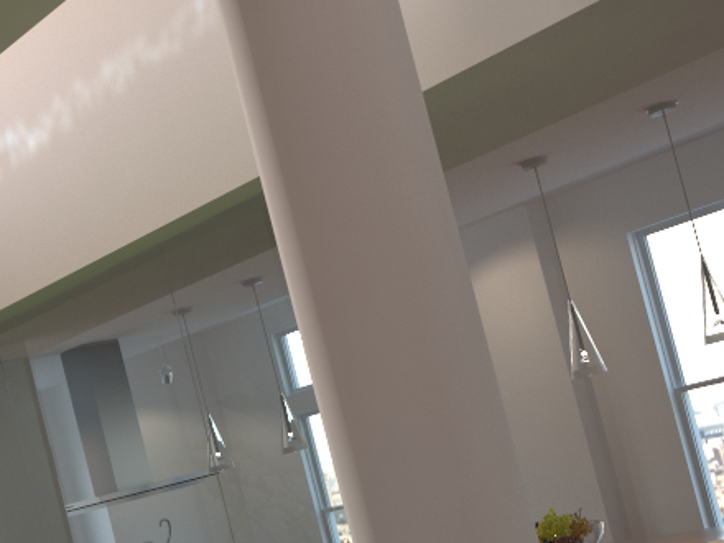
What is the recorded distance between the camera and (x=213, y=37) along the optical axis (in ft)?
13.3

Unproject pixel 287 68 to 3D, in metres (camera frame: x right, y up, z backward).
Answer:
(-0.13, 0.35, -2.58)

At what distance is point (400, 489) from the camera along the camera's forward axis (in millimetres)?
2496

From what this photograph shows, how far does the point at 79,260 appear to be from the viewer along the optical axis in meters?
4.70

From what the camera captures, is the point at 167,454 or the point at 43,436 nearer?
the point at 167,454

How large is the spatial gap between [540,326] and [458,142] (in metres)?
5.30

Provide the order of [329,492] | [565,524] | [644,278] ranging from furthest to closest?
[644,278], [565,524], [329,492]

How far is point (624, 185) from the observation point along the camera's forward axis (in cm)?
896

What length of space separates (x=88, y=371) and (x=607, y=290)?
4.81 meters

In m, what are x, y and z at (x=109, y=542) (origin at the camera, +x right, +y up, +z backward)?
(-0.89, -0.95, -5.06)

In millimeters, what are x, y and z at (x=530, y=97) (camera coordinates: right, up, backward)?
(441, 452, -3879)

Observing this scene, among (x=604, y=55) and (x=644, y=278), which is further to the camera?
(x=644, y=278)

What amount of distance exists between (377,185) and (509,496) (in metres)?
0.59

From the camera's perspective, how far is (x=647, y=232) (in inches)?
354

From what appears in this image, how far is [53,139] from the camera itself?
15.5 feet

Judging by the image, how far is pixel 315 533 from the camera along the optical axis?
4.20 meters

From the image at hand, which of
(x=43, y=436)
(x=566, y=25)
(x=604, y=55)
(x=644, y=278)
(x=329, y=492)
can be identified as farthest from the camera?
(x=644, y=278)

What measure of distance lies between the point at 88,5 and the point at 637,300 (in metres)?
5.24

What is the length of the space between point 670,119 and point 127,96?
2887 mm

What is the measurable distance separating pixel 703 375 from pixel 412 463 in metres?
6.64

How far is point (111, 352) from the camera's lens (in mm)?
4900

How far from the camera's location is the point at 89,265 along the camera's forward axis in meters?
4.70

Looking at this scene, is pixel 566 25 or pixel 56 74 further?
pixel 56 74
